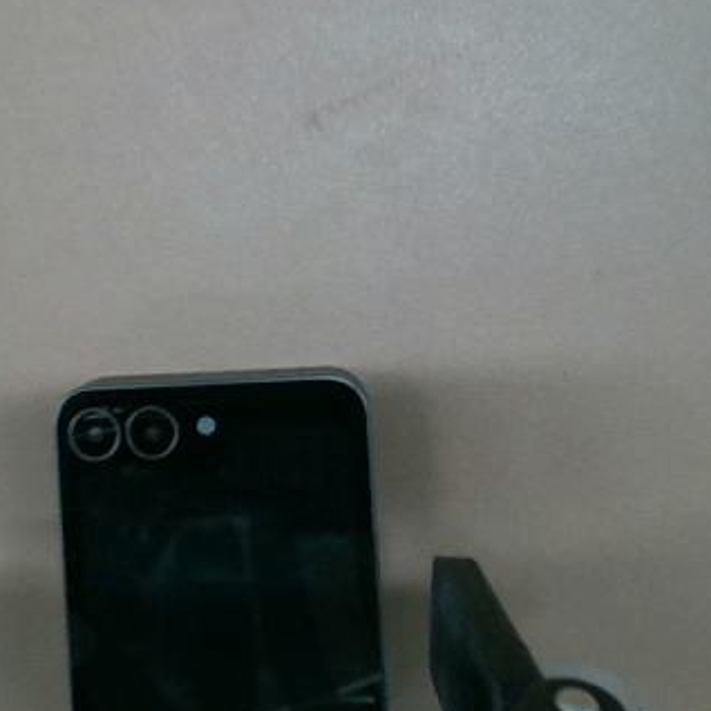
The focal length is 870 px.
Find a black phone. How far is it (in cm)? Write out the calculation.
Position in the image: (215, 490)
Edge pixels: (66, 570), (377, 552)
Span in pixels = sqrt((377 - 66)^2 + (570 - 552)^2) = 312 px
Real span ≈ 6.6 cm
Distance = focal length * real span / span in pixels = 870 * 6.6 / 312 = 18.4 cm
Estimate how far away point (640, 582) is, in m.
0.193
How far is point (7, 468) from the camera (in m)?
0.209
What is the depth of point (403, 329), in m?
0.200
